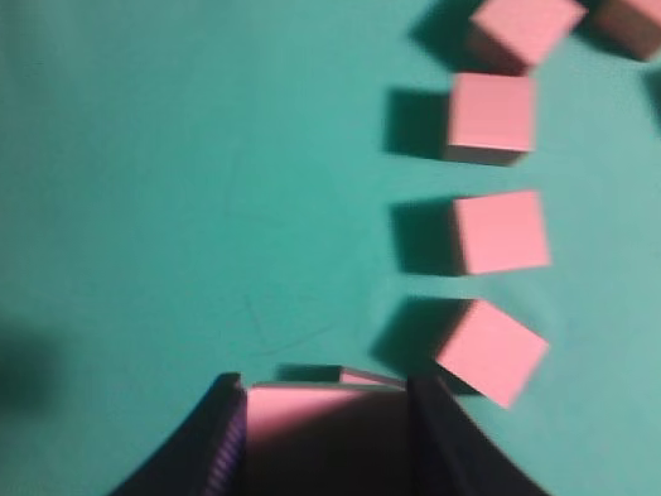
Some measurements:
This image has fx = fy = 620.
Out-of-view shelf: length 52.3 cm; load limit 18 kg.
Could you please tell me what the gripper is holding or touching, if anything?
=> It appears to have a pink block between its dark fingers.
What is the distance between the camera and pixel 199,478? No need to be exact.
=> Maybe 3 inches.
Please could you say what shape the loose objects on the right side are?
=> Cubes, or roughly cube-shaped
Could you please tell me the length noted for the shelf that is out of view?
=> 52.3 cm
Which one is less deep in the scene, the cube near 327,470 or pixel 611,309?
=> The cube near 327,470, by the look of it.
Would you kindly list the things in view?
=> Pink blocks, dark gripper fingers, green surface
